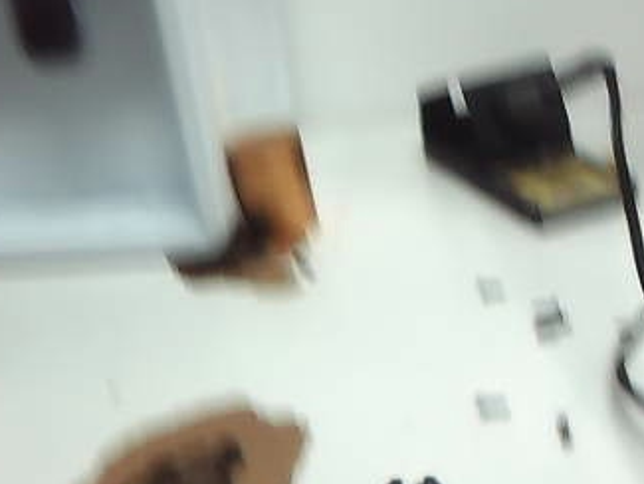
The depth at the soldering stand seen at 526,149 is 61.2 centimeters.
The depth at pixel 587,260 is 50.8 centimeters.
The depth at pixel 42,417 is 43.6 centimeters.
The depth at pixel 557,141 is 61.5 centimeters.
The depth at pixel 629,332 is 43.5 centimeters.
